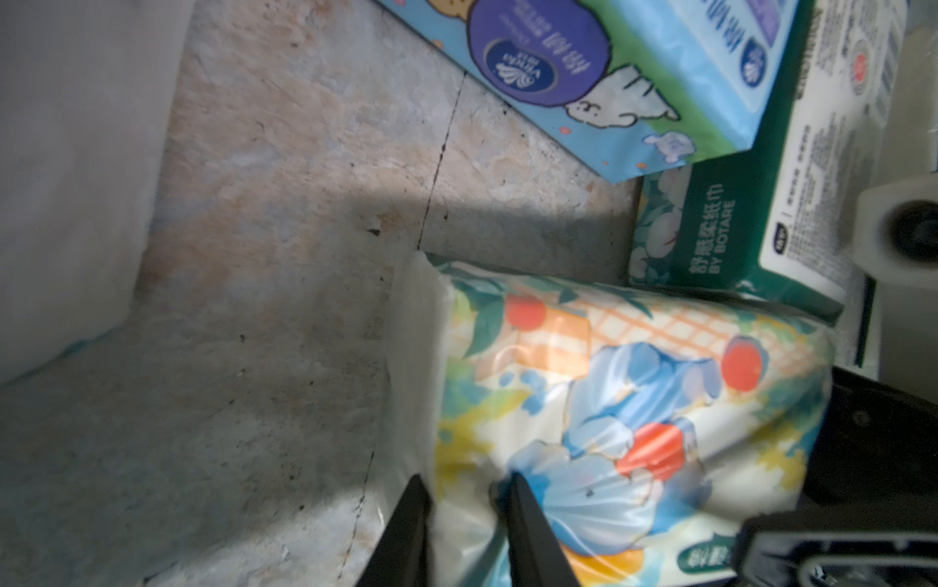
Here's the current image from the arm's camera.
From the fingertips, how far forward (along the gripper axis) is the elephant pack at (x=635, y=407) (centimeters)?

About 0.8 centimetres along the axis.

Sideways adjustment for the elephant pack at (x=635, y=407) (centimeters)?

About 4.9 centimetres right, I think.

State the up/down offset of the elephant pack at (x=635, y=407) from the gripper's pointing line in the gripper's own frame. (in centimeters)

Shift 2.0 centimetres up to line up.

